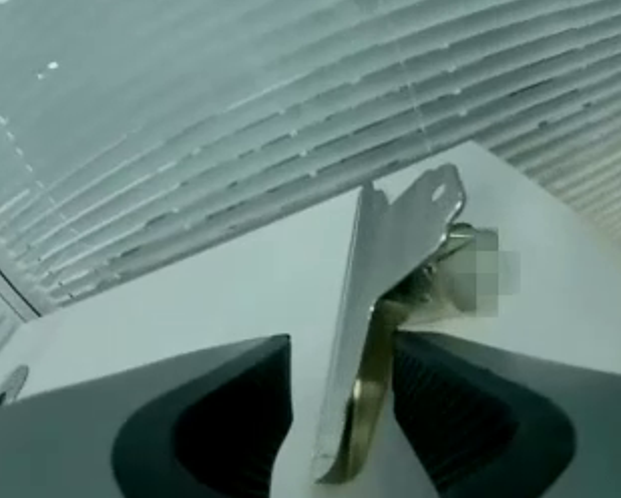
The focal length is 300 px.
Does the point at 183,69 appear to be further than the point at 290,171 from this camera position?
No

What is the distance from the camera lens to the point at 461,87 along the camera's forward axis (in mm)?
240

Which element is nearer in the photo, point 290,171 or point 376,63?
point 376,63

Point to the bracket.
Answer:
[382,276]

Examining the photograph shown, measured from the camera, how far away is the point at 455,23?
0.656 feet

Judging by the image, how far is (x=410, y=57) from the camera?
227mm

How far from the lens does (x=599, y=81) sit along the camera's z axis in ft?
0.706

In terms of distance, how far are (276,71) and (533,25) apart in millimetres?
253

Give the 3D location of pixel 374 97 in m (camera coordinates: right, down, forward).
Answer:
(0.059, -0.142, 0.256)

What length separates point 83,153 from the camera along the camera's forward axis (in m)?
0.277

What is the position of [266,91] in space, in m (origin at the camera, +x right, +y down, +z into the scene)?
(-0.043, -0.140, 0.250)

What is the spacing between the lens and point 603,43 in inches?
7.40

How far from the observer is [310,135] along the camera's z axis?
28.2cm

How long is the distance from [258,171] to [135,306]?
17.9 centimetres

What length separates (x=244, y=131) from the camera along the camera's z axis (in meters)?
0.277

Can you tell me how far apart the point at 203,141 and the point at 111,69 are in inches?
4.33

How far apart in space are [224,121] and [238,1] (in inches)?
4.31
